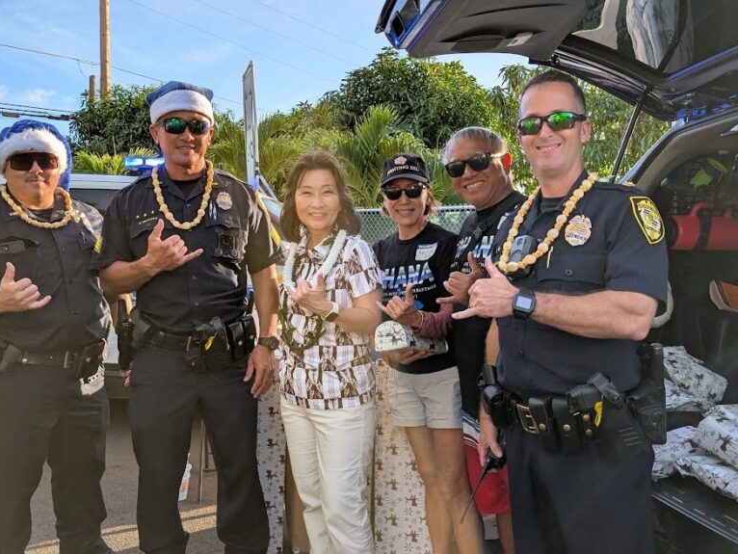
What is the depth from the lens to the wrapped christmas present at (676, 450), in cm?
243.2
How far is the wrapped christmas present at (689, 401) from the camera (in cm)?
275.8
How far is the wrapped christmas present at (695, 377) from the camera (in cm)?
283.6
